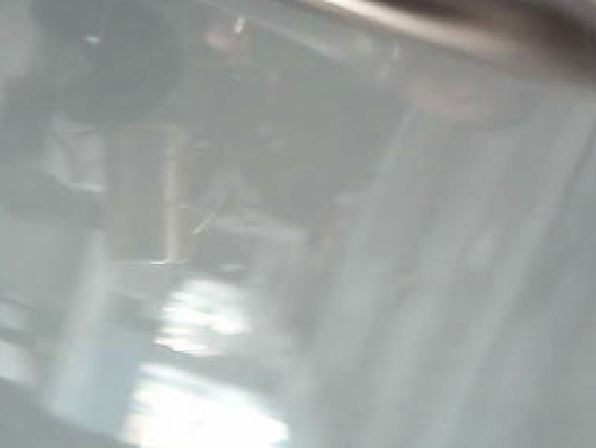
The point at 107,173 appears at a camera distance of 33 cm.
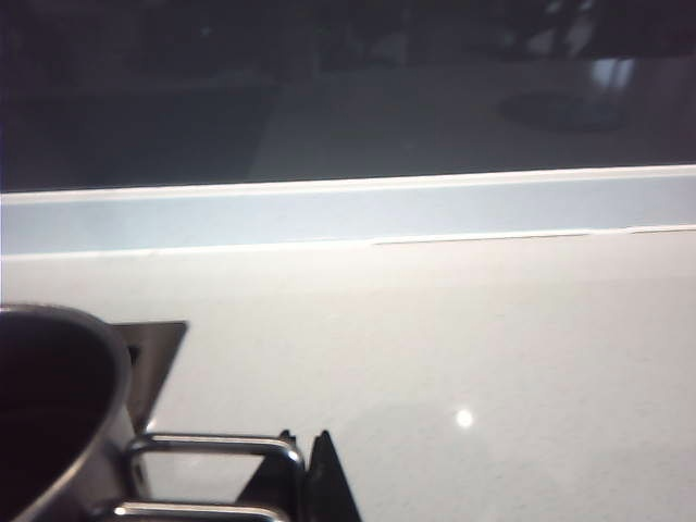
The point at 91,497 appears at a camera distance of 8 cm.
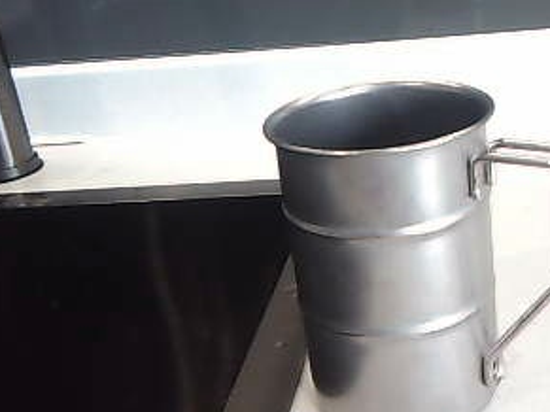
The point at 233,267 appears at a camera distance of 52 cm.
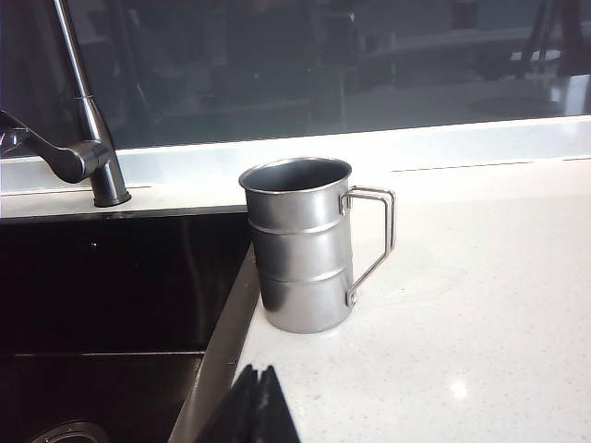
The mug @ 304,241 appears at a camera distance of 26 cm.
